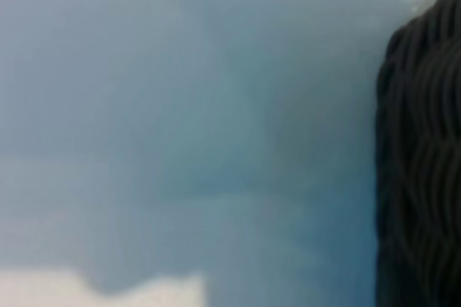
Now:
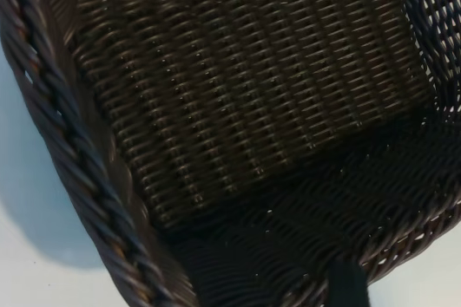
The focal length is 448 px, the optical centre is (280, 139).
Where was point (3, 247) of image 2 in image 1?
out of view
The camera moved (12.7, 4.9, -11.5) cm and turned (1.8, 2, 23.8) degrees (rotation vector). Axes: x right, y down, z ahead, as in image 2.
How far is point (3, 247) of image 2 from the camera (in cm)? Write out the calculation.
Match in image 1: out of view, so can't triangulate
Depth ~ 17.4 cm
